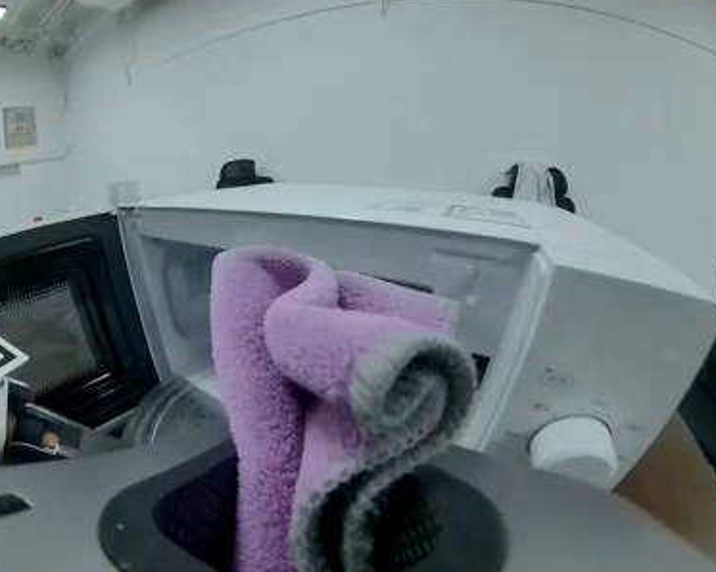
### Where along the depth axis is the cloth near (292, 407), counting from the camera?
7.4 cm or so.

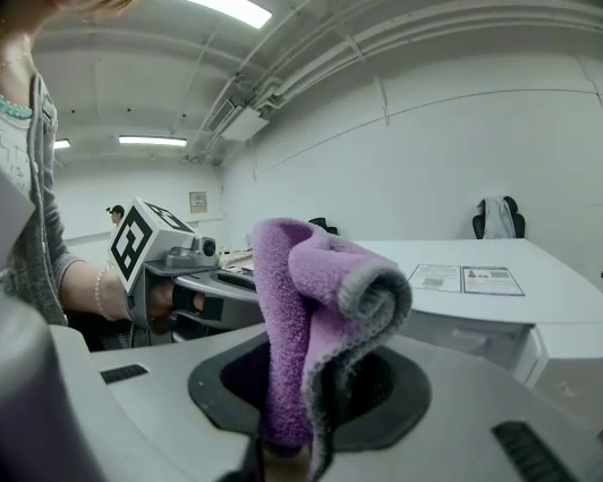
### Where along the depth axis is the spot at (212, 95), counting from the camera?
225.1 cm or so.

